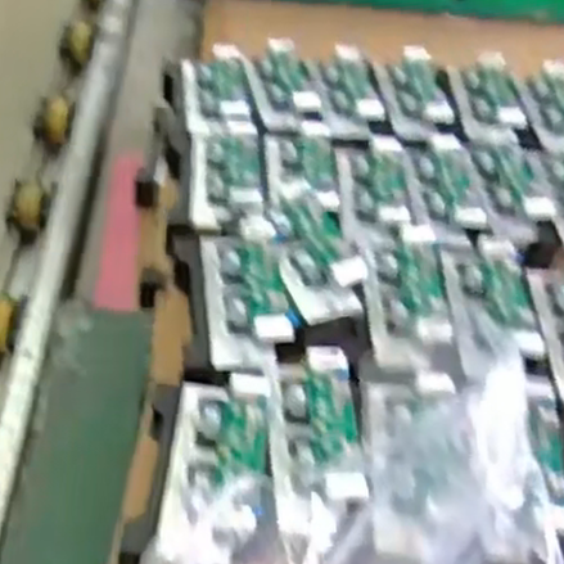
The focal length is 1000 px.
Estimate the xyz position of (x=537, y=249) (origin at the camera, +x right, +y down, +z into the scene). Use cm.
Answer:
(21.5, -2.7, 86.0)

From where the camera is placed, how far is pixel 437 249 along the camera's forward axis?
77.3 centimetres

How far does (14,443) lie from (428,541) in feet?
1.042

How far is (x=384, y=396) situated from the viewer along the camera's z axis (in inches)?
26.11

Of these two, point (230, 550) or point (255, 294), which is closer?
point (230, 550)

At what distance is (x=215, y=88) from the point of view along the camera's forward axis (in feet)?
3.048

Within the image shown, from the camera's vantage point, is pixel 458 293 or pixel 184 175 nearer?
pixel 458 293

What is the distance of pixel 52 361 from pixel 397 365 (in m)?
0.269

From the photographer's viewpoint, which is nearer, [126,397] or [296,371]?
[296,371]

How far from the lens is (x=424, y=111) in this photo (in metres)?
0.948

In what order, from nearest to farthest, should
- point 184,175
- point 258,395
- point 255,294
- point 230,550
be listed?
point 230,550 → point 258,395 → point 255,294 → point 184,175

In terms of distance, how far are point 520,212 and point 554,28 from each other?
456 mm

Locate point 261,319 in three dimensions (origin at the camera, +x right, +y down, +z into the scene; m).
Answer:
(-0.014, 0.025, 0.687)

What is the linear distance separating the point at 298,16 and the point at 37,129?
420 millimetres

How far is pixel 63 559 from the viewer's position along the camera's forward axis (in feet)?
2.203

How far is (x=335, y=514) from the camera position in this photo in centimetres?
58.0

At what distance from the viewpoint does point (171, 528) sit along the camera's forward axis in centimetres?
57.5

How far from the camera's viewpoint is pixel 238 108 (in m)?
0.900

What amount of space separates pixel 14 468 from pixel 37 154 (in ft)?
1.419

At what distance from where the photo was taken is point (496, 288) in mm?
740

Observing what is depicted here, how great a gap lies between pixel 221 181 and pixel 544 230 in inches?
10.75

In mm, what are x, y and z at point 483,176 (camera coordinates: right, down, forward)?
(176, -92, 889)

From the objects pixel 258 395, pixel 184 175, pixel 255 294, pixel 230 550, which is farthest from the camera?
pixel 184 175
